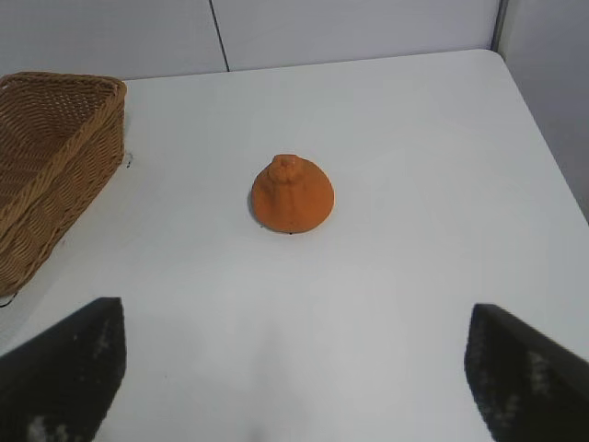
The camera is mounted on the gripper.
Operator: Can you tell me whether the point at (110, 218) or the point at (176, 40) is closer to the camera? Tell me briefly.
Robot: The point at (110, 218) is closest.
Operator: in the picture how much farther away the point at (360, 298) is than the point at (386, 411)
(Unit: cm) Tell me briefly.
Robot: About 7.4 cm further away.
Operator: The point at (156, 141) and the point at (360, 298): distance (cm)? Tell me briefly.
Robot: I'd say 37.2 cm.
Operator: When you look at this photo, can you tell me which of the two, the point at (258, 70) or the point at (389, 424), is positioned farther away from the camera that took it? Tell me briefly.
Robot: The point at (258, 70) is more distant.
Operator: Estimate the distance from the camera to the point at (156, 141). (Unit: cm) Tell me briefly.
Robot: About 65.6 cm.
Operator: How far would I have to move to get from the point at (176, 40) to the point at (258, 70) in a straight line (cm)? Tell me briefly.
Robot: Estimated: 13.2 cm.
